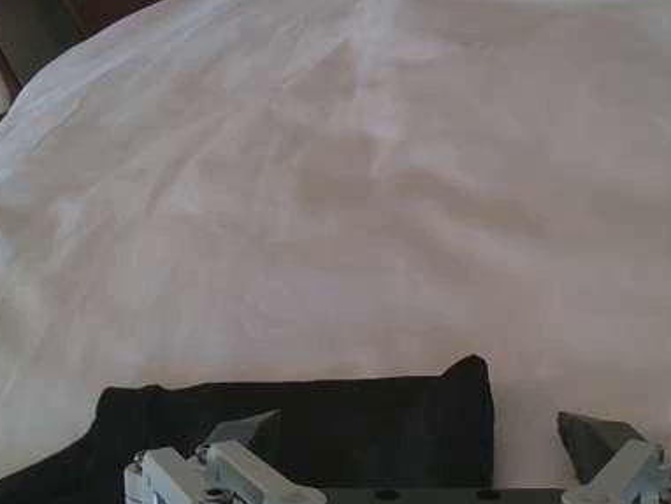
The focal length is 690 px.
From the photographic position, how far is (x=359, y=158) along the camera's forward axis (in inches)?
16.09

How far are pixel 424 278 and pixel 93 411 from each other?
16.5cm

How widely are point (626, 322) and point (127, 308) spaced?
0.873 feet

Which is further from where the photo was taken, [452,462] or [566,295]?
[566,295]

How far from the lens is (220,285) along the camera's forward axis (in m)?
0.366

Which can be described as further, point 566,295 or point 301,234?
point 301,234

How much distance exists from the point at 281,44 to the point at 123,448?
0.492 metres

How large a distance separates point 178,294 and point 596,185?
221mm

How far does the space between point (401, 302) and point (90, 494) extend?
0.147 meters

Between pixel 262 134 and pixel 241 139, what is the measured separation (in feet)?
0.070

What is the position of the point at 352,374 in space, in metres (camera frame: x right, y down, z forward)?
(0.007, 0.050, 0.276)

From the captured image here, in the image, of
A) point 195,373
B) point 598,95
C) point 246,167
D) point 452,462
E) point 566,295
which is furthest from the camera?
point 246,167

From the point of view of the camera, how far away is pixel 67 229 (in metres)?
0.538

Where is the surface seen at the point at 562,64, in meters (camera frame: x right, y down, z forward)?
(0.131, -0.109, 0.392)

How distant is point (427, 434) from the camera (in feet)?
0.722

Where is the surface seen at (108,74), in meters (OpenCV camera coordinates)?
(-0.301, -0.236, 0.944)

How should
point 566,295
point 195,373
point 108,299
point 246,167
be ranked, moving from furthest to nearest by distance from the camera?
point 246,167 → point 108,299 → point 195,373 → point 566,295

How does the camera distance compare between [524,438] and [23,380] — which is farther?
[23,380]

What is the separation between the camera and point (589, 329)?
0.789 ft

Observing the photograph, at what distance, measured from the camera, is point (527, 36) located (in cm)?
43.5

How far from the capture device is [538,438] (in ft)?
0.688

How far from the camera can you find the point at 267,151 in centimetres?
47.6

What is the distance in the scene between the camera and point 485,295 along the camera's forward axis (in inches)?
10.97
